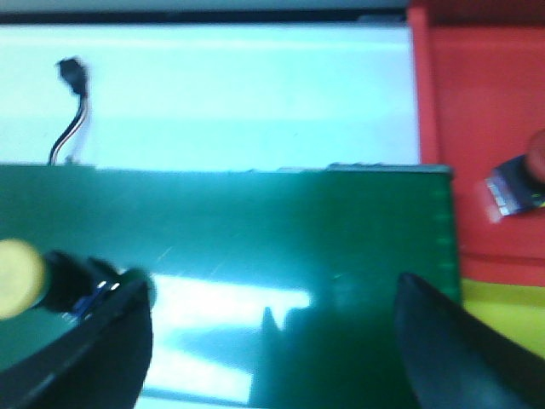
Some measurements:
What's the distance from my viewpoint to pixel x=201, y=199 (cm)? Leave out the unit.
27.8
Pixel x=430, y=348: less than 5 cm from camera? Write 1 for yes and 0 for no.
0
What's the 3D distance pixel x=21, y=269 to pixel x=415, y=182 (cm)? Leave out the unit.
22.4
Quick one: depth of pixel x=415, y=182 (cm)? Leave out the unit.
26.7
